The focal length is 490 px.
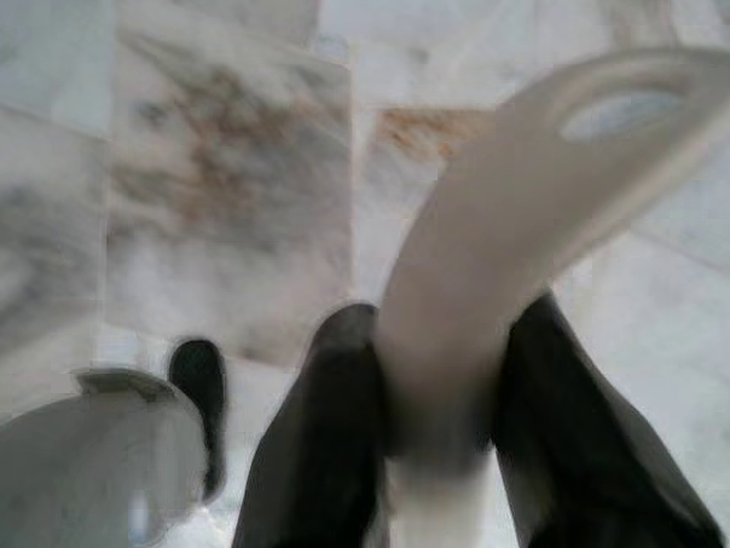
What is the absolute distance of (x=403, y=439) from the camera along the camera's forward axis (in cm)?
7.7

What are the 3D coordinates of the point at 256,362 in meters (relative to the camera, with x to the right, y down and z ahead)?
(-0.145, 0.118, 0.649)

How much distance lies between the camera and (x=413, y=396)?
0.072 metres

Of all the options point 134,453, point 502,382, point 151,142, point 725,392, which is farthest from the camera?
point 725,392

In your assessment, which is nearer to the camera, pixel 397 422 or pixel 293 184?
pixel 397 422

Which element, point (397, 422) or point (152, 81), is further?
point (152, 81)

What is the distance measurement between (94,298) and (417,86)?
526 millimetres

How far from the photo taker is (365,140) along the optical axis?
68.8cm

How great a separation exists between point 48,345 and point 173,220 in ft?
0.719

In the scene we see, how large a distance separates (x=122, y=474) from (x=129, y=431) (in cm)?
2.5

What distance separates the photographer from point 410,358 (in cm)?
7.0

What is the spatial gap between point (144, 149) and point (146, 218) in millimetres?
92

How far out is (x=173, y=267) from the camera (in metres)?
0.639

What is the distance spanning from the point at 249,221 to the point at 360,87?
9.72 inches

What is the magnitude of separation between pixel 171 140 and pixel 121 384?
0.447 metres

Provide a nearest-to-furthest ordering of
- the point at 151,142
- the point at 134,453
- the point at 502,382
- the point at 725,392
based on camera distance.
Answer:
the point at 502,382
the point at 134,453
the point at 151,142
the point at 725,392

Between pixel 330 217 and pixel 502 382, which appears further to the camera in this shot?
pixel 330 217

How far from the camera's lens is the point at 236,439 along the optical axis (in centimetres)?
64.0

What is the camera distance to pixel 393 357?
0.072 meters

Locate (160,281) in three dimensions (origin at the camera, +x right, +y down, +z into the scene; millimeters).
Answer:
(-269, 10, 636)

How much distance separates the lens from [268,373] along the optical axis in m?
0.651

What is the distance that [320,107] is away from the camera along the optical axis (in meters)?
0.681

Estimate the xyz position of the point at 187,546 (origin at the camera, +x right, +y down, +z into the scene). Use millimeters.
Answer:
(-232, 355, 635)
